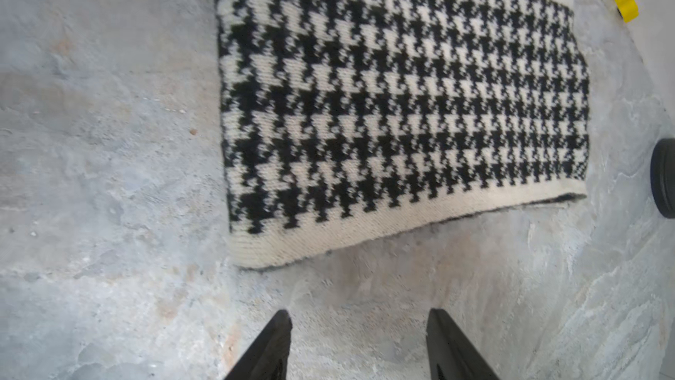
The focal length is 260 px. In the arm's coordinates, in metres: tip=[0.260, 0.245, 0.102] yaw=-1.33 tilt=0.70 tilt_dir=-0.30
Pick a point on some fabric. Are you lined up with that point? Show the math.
Fabric: at (404, 73)
Spot straight below the gripper: (310, 265)
Offset right in the picture ≈ 0.067 m
Offset up in the picture ≈ 0.134 m
Picture right, in the arm's axes = (cos(yaw), sin(yaw)) = (cos(-1.33), sin(-1.33)) = (0.238, -0.971)
Picture up, in the arm's axes = (-sin(yaw), cos(yaw)) = (0.971, 0.238)
Move = offset right × picture right + offset up × picture up = 0.067 × (0.238, -0.971) + 0.134 × (0.971, 0.238) = (0.146, -0.033) m
New position = tip + move = (0.260, 0.245) + (0.146, -0.033) = (0.406, 0.212) m
Distance to move = √(0.146² + (-0.033)²) = 0.150 m
Lined up (within 0.02 m)? 0.150 ≥ 0.02, so no
